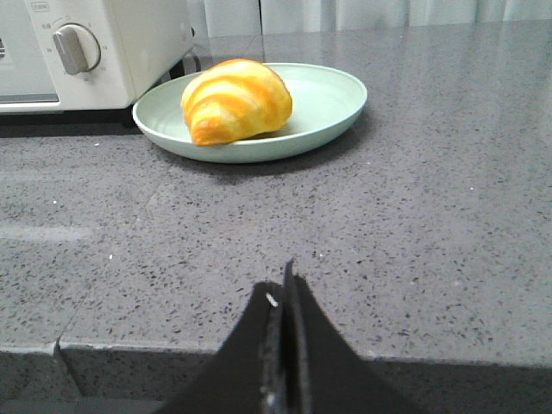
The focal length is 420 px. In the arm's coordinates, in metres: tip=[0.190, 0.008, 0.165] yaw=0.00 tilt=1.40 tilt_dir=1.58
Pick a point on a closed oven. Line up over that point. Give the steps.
Closed oven: at (103, 52)
Going straight down, the gripper lands: below the image
Error right in the image ≈ -0.135 m
Error up in the image ≈ 0.263 m
Image right, in the arm's axes = (cos(yaw), sin(yaw)) = (cos(0.00), sin(0.00)) = (1.000, 0.000)
Image up, in the arm's axes = (-sin(yaw), cos(yaw)) = (0.000, 1.000)
Move = error right * image right + error up * image up = -0.135 * (1.000, 0.000) + 0.263 * (0.000, 1.000) = (-0.135, 0.263) m
New position = tip + move = (0.190, 0.008) + (-0.135, 0.263) = (0.055, 0.271) m
Distance to move = sqrt((-0.135)^2 + 0.263^2) = 0.296 m
Lined up to begin with (within 0.02 m)? 0.296 >= 0.02, so no
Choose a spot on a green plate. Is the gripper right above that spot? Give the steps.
Green plate: at (332, 104)
Going straight down, the gripper lands: below the image
Error right in the image ≈ 0.046 m
Error up in the image ≈ 0.290 m
Image right, in the arm's axes = (cos(yaw), sin(yaw)) = (cos(0.00), sin(0.00)) = (1.000, 0.000)
Image up, in the arm's axes = (-sin(yaw), cos(yaw)) = (0.000, 1.000)
Move = error right * image right + error up * image up = 0.046 * (1.000, 0.000) + 0.290 * (0.000, 1.000) = (0.046, 0.290) m
New position = tip + move = (0.190, 0.008) + (0.046, 0.290) = (0.236, 0.298) m
Distance to move = sqrt(0.046^2 + 0.290^2) = 0.294 m
Lined up (within 0.02 m)? 0.294 >= 0.02, so no
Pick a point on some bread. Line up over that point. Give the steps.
Bread: at (235, 100)
Going straight down, the gripper lands: below the image
Error right in the image ≈ -0.028 m
Error up in the image ≈ 0.191 m
Image right, in the arm's axes = (cos(yaw), sin(yaw)) = (cos(0.00), sin(0.00)) = (1.000, 0.000)
Image up, in the arm's axes = (-sin(yaw), cos(yaw)) = (0.000, 1.000)
Move = error right * image right + error up * image up = -0.028 * (1.000, 0.000) + 0.191 * (0.000, 1.000) = (-0.028, 0.191) m
New position = tip + move = (0.190, 0.008) + (-0.028, 0.191) = (0.162, 0.199) m
Distance to move = sqrt((-0.028)^2 + 0.191^2) = 0.193 m
Lined up to begin with (within 0.02 m)? 0.193 >= 0.02, so no
